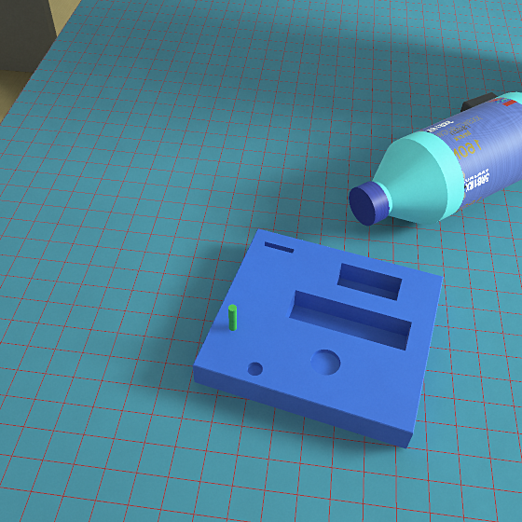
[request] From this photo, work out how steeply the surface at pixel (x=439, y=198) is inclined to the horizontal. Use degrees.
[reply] 75
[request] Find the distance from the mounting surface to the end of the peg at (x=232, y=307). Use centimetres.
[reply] 2.1
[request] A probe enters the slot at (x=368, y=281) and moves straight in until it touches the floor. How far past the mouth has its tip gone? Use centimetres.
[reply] 1.6
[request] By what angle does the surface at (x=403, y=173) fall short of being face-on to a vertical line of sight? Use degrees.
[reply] 35
